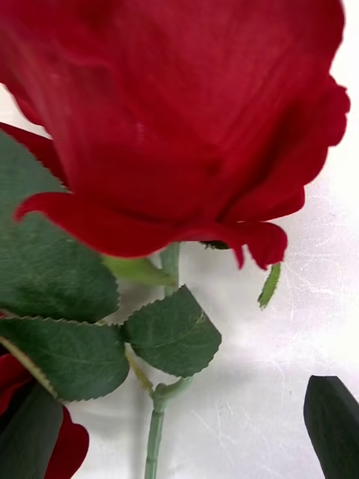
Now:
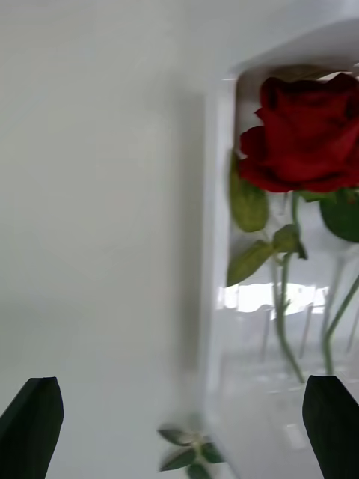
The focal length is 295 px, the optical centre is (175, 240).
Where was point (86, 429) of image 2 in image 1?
out of view
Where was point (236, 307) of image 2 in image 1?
out of view
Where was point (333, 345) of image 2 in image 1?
out of view
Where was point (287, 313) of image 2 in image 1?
out of view
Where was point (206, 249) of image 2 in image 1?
out of view
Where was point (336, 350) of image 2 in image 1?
out of view
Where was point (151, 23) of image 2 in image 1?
out of view
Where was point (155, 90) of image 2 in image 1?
out of view
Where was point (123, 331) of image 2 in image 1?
out of view
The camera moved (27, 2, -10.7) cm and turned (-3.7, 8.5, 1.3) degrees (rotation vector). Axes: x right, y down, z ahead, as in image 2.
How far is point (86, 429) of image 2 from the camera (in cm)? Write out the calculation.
Same point in image 1: out of view, so can't triangulate
Estimated depth: about 34.6 cm
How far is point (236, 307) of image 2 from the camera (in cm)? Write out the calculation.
Same point in image 1: out of view, so can't triangulate
Estimated depth: about 30.8 cm
